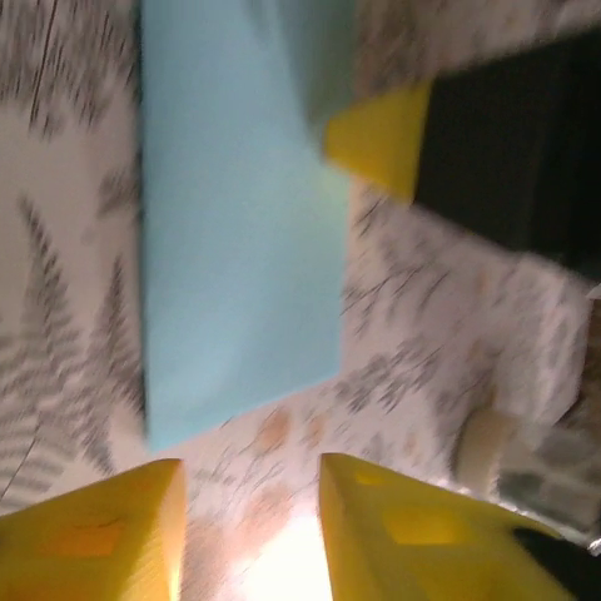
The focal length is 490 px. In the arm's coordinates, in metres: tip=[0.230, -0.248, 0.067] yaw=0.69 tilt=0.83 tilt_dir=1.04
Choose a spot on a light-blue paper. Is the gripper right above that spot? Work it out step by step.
Light-blue paper: pixel (246, 78)
Going straight down, the gripper lands at: (103, 401)
Error right in the image: about 0.052 m
Error up in the image: about 0.090 m
Image right, in the arm's axes = (cos(yaw), sin(yaw)) = (cos(0.69), sin(0.69)) = (0.771, 0.637)
Image up, in the arm's axes = (-sin(yaw), cos(yaw)) = (-0.637, 0.771)
Move = error right * image right + error up * image up = 0.052 * (0.771, 0.637) + 0.090 * (-0.637, 0.771) = (-0.017, 0.103) m
Target = tip + move = (0.230, -0.248) + (-0.017, 0.103) = (0.213, -0.145) m
Distance to move = sqrt((-0.017)^2 + 0.103^2) = 0.104 m
Lined up (within 0.02 m)? 0.104 >= 0.02, so no
